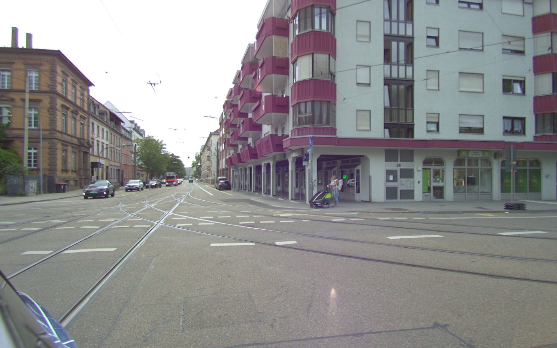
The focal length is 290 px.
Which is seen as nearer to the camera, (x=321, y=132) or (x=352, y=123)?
(x=321, y=132)

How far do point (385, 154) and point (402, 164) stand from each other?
1.30 metres

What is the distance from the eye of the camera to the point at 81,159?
39463 millimetres

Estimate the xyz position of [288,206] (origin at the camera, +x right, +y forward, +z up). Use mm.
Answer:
(762, 15573, -1773)

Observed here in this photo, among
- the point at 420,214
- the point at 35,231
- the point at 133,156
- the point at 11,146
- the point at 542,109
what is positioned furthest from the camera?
the point at 133,156

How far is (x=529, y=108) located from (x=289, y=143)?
1741 cm

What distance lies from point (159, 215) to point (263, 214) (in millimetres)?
4106

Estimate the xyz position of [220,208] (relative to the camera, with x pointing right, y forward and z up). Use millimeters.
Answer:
(-2740, 14853, -1743)

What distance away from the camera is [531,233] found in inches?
296

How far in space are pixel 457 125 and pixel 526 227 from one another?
12.5m

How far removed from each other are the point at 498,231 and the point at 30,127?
41.5m

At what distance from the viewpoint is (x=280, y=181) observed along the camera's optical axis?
36.2m

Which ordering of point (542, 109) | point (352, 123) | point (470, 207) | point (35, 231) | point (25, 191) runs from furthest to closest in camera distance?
point (25, 191) → point (542, 109) → point (352, 123) → point (470, 207) → point (35, 231)

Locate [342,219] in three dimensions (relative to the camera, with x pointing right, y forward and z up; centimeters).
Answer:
(236, 1000, -157)

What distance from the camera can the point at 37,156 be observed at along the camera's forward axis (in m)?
32.0

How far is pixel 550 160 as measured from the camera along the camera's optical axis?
66.9 ft

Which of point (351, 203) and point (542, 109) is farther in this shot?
point (542, 109)

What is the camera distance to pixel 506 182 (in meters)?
19.8

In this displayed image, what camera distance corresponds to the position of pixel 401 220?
9.73 metres

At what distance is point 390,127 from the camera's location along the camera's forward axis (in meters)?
19.4

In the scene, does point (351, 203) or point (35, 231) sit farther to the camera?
point (351, 203)

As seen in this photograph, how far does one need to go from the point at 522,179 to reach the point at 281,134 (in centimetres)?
1727

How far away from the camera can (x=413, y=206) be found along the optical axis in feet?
47.9
